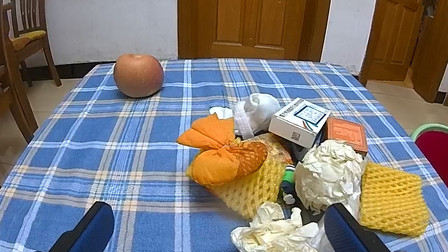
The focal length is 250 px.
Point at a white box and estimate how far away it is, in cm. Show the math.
Position in the image: (299, 120)
Edge pixels: (277, 111), (320, 130)
Apparent span = √((320 − 277)² + (130 − 111)²) = 47 px
Physical span ≈ 4.9 cm
Distance from the camera = focal length × physical span ÷ apparent span = 250 × 4.9 ÷ 47 = 26.1 cm
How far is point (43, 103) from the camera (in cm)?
142.6
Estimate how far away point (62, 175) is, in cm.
23.0
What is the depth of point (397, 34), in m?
1.732
